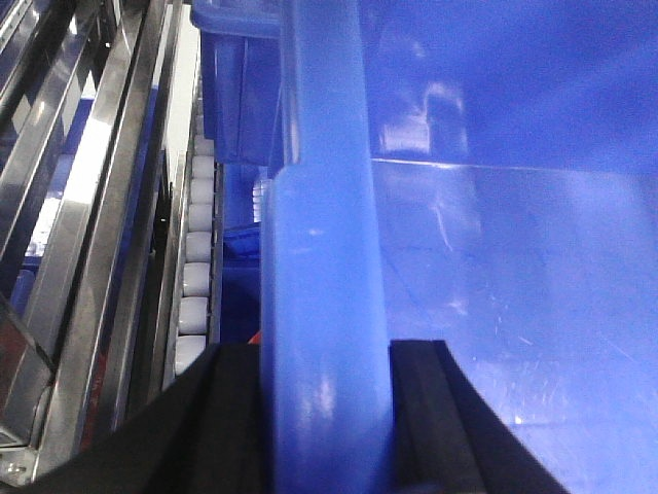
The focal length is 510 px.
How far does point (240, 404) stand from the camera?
8.8 centimetres

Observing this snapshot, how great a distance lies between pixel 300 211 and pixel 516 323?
23.5 cm

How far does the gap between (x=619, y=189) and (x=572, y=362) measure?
0.122 metres

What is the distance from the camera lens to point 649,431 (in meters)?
0.274

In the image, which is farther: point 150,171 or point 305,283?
point 150,171

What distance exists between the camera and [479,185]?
0.323 metres

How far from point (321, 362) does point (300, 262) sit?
0.017 meters

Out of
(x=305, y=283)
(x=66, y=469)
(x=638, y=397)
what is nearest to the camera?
(x=66, y=469)

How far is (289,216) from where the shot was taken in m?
0.092

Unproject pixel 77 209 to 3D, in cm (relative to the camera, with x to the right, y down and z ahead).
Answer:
(-21.4, -1.3, 45.9)

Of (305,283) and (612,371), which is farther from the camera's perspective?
(612,371)

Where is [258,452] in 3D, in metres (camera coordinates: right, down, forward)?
(-0.009, 0.036, 0.080)

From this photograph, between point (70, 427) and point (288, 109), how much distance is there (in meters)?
0.338

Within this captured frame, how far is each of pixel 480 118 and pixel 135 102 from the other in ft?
1.368

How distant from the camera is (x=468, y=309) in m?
0.288

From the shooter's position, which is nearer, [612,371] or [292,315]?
[292,315]

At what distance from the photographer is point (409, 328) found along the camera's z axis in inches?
10.90

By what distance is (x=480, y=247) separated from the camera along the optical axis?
0.305 metres

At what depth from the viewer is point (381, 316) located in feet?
0.288

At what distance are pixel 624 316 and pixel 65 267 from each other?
0.403 metres

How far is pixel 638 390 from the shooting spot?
0.284 metres

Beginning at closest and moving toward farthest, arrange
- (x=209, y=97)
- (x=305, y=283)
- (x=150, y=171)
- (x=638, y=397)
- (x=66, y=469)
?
(x=66, y=469), (x=305, y=283), (x=638, y=397), (x=209, y=97), (x=150, y=171)

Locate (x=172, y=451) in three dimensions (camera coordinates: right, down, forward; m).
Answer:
(-0.021, 0.033, 0.074)
